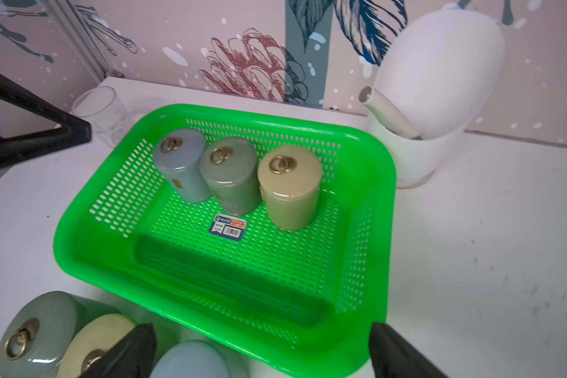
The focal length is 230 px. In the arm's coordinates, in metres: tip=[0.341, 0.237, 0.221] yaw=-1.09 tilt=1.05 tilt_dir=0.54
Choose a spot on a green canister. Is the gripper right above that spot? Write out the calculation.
Green canister: at (228, 161)
Where the gripper would land: (274, 351)
Gap right in the image ~ -0.055 m
Gap up in the image ~ 0.199 m
Image right, in the arm's axes = (cos(yaw), sin(yaw)) = (cos(-1.09), sin(-1.09)) = (0.462, -0.887)
Image up, in the arm's axes = (-sin(yaw), cos(yaw)) = (0.887, 0.462)
Move = gap right * image right + gap up * image up = -0.055 * (0.462, -0.887) + 0.199 * (0.887, 0.462) = (0.151, 0.141) m
New position = tip + move = (0.341, 0.237) + (0.151, 0.141) = (0.492, 0.378) m
Distance to move = sqrt(0.151**2 + 0.141**2) = 0.207 m
Lined up (within 0.02 m)? 0.207 >= 0.02, so no
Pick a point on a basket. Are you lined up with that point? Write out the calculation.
Basket: at (285, 294)
Where the gripper would land: (274, 351)
Gap right in the image ~ 0.010 m
Gap up in the image ~ 0.063 m
Image right, in the arm's axes = (cos(yaw), sin(yaw)) = (cos(-1.09), sin(-1.09)) = (0.462, -0.887)
Image up, in the arm's axes = (-sin(yaw), cos(yaw)) = (0.887, 0.462)
Move = gap right * image right + gap up * image up = 0.010 * (0.462, -0.887) + 0.063 * (0.887, 0.462) = (0.061, 0.020) m
New position = tip + move = (0.341, 0.237) + (0.061, 0.020) = (0.402, 0.257) m
Distance to move = sqrt(0.061**2 + 0.020**2) = 0.064 m
Lined up (within 0.02 m)? 0.064 >= 0.02, so no
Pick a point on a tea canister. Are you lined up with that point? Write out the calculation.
Tea canister: at (289, 167)
Where the gripper would land: (274, 351)
Gap right in the image ~ 0.025 m
Gap up in the image ~ 0.181 m
Image right, in the arm's axes = (cos(yaw), sin(yaw)) = (cos(-1.09), sin(-1.09)) = (0.462, -0.887)
Image up, in the arm's axes = (-sin(yaw), cos(yaw)) = (0.887, 0.462)
Move = gap right * image right + gap up * image up = 0.025 * (0.462, -0.887) + 0.181 * (0.887, 0.462) = (0.172, 0.061) m
New position = tip + move = (0.341, 0.237) + (0.172, 0.061) = (0.513, 0.298) m
Distance to move = sqrt(0.172**2 + 0.061**2) = 0.182 m
Lined up (within 0.02 m)? 0.182 >= 0.02, so no
